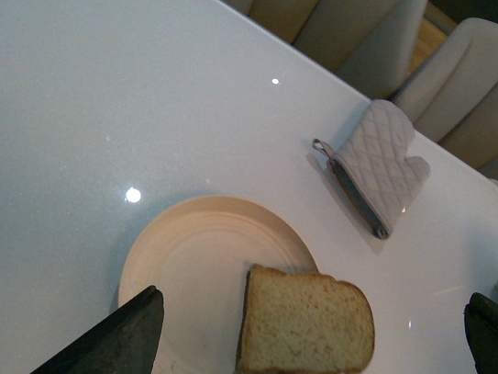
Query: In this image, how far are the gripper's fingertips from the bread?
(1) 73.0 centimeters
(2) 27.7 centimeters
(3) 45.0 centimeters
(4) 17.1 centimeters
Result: (2)
